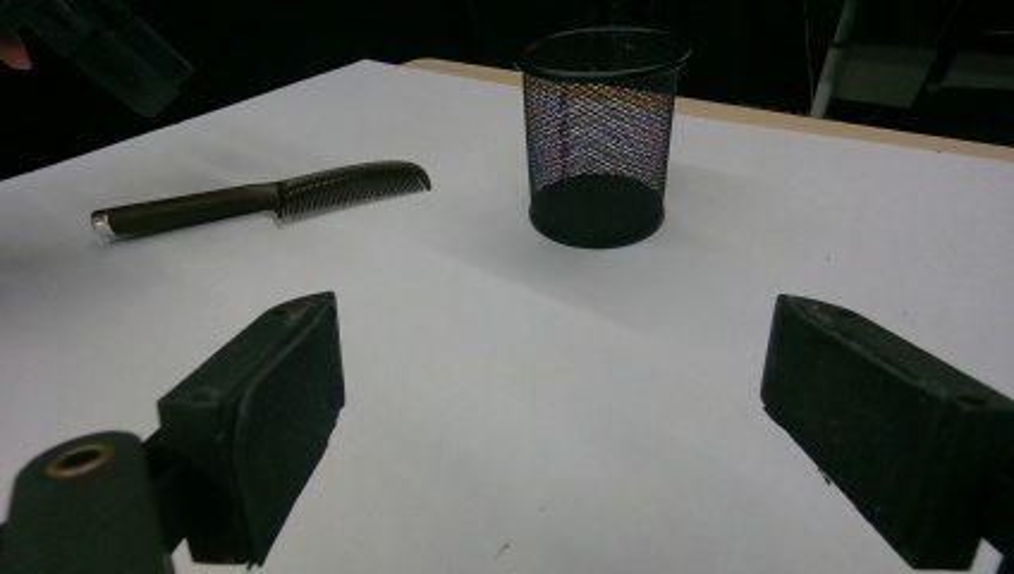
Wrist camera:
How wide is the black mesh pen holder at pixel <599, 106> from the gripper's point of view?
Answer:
7.5 cm
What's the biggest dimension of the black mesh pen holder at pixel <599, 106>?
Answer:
12.4 cm
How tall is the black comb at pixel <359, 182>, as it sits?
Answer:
1.8 cm
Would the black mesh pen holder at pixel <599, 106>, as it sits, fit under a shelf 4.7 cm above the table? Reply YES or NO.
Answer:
NO
